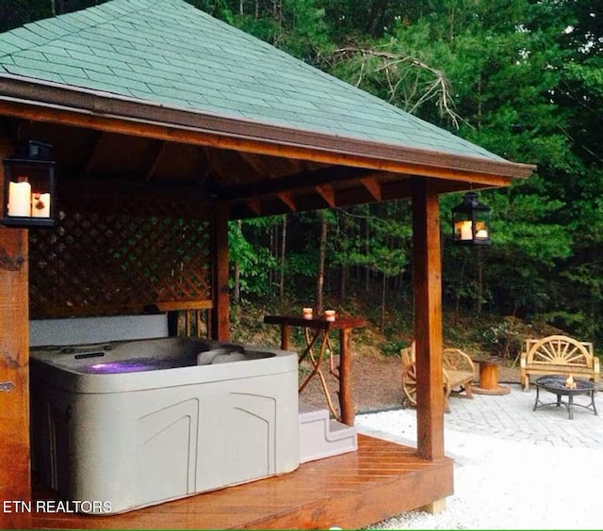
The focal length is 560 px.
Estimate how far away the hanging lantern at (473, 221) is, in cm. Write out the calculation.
Opposite edges: (470, 191), (470, 244)
True span ≈ 38.7 cm
Span in the image = 244 − 191 = 53 px
Distance = focal length × true span ÷ span in the image = 560 × 38.7 ÷ 53 = 408.9 cm
